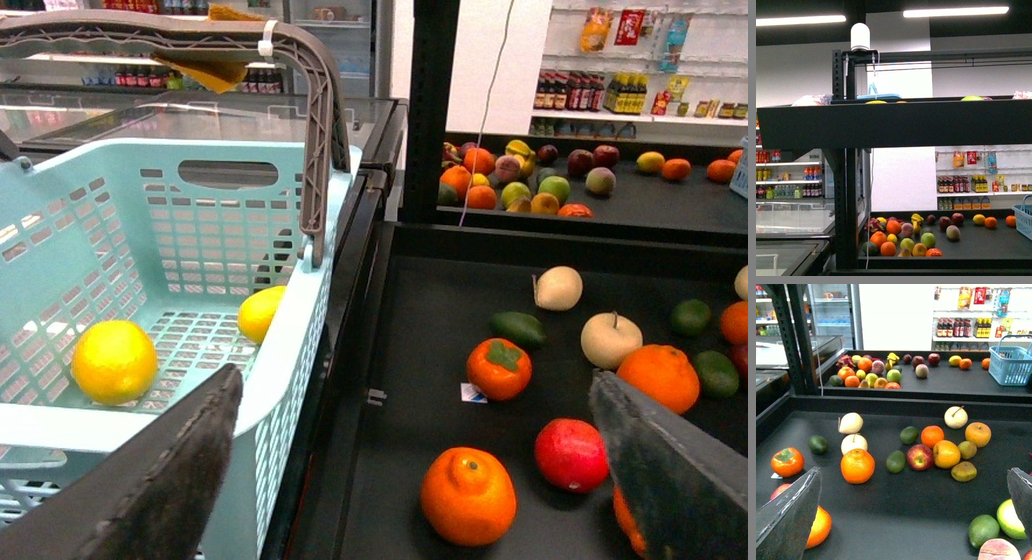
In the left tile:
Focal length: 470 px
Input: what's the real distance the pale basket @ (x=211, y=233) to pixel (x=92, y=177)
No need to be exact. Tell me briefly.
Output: Around 5 inches, point to point.
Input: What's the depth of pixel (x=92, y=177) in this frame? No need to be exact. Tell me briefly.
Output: Looks like 18 inches.
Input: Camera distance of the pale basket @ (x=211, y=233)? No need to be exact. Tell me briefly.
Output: 20 inches or so.
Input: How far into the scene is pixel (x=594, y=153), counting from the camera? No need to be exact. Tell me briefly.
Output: Close to 60 inches.
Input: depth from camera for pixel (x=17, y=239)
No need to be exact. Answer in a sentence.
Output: I'd estimate 14 inches.
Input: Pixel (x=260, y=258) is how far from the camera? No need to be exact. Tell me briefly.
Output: Roughly 21 inches from the viewpoint.
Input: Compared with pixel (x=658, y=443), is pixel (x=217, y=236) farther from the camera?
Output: yes
